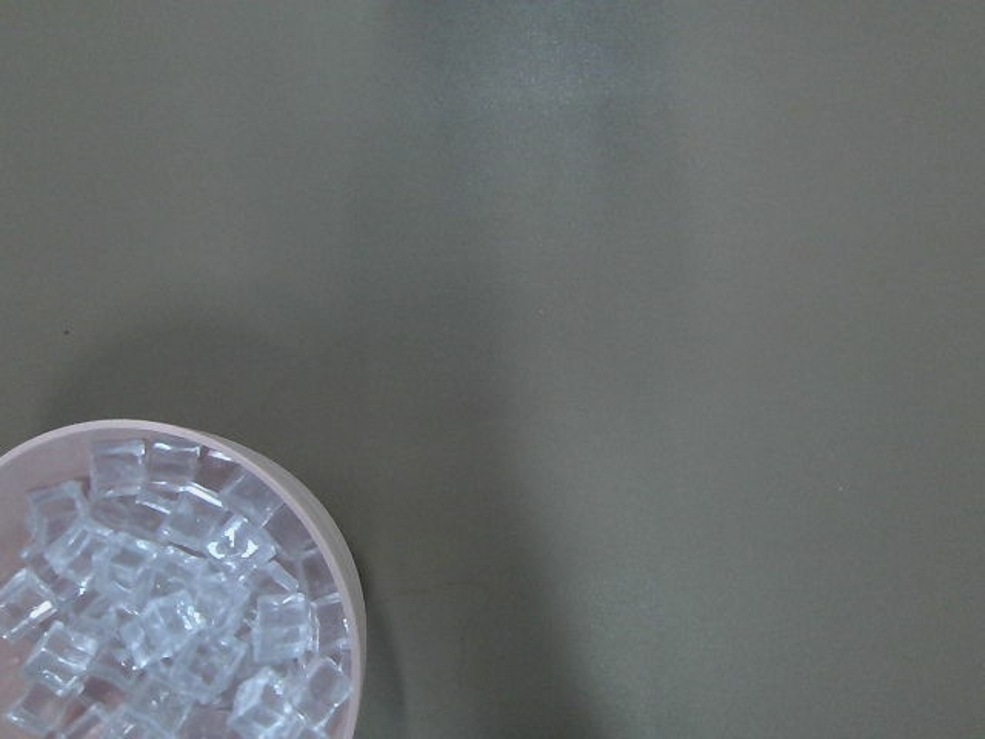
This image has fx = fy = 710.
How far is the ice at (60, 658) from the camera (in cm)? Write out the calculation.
True size ~ 3.0 cm
Edge pixels: (48, 685), (75, 630)
Size in pixels = sqrt((75 - 48)**2 + (685 - 630)**2) = 61 px
Depth = focal length * true size / size in pixels = 710 * 3.0 / 61 = 34.9 cm
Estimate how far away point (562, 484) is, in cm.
37.3
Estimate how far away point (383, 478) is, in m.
0.38
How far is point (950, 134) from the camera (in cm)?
35.5
